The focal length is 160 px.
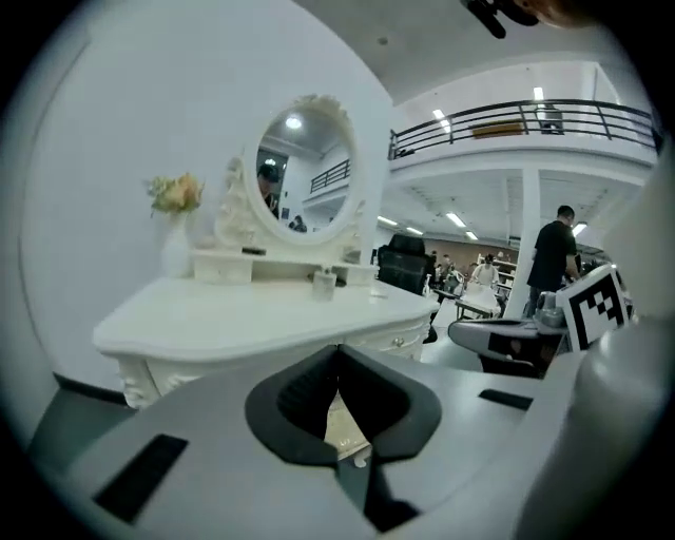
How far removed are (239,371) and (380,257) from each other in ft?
4.888

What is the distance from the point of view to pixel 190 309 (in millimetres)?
267

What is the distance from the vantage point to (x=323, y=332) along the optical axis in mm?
313

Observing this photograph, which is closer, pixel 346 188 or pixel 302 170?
pixel 302 170

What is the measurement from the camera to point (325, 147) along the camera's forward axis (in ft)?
2.161

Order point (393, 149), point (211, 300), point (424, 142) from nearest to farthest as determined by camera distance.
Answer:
point (211, 300)
point (424, 142)
point (393, 149)

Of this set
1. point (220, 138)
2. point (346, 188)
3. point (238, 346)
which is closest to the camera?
point (238, 346)

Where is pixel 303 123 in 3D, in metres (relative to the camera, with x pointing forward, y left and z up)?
(0.566, 0.153, 0.646)

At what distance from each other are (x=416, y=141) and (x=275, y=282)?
4048 millimetres

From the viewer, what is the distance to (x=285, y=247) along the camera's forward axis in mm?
631

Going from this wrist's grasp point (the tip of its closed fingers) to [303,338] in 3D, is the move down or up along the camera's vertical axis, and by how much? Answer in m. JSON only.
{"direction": "down", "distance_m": 0.080}

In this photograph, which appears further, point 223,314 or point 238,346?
point 223,314

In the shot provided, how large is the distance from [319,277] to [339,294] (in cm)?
12.2

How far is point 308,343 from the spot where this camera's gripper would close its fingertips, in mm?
211

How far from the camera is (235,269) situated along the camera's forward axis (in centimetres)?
45.2

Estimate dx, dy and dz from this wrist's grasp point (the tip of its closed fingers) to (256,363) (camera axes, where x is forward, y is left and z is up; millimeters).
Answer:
(128, 149, -114)

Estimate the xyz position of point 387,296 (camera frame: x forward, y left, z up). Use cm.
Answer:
(61.7, -20.0, -11.7)

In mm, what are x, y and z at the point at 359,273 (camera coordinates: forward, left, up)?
(724, -99, -27)

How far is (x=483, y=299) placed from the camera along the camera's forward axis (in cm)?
251.8

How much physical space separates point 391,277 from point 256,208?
132.0cm

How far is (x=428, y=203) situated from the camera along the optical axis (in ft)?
13.187

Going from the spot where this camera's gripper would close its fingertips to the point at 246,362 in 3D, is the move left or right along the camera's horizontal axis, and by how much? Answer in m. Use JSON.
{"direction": "left", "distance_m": 0.159}

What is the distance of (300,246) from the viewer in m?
0.664

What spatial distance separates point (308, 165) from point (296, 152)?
0.076 meters

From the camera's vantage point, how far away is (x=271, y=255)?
0.549 meters

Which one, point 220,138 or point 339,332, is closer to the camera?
point 339,332

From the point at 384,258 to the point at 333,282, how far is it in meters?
1.177
